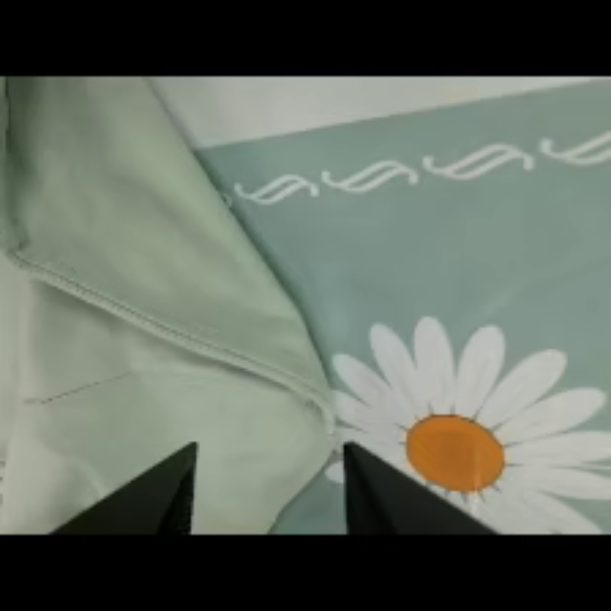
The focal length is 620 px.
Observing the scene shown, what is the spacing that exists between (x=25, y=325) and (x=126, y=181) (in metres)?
0.113

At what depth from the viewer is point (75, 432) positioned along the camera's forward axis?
358 millimetres

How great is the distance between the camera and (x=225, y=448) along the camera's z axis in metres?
0.315

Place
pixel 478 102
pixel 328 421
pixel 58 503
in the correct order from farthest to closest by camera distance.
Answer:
1. pixel 58 503
2. pixel 328 421
3. pixel 478 102

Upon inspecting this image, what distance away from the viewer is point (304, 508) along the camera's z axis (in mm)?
313

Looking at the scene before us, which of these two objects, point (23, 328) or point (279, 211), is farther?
point (23, 328)

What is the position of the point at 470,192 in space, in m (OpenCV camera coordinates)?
(0.070, -0.051, 0.214)

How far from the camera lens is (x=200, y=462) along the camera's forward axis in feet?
1.072

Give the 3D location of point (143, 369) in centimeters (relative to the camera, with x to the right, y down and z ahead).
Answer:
(-6.1, 1.5, 31.2)

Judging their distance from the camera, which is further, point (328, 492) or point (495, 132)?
point (328, 492)

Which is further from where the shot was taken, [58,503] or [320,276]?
[58,503]

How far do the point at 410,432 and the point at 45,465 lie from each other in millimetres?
231

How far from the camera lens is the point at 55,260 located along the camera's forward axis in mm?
301

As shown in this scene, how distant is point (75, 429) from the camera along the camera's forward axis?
357 mm

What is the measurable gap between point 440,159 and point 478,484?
137 millimetres

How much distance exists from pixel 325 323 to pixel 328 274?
0.022 m

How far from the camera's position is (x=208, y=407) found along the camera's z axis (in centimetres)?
30.7

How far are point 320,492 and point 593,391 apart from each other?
13.1cm

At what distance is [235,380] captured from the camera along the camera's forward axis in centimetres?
29.2

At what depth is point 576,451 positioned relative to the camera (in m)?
0.243

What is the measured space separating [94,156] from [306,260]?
10.1 centimetres

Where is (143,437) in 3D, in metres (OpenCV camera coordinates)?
(-0.065, 0.053, 0.336)

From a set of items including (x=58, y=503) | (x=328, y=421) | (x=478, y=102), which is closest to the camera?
(x=478, y=102)
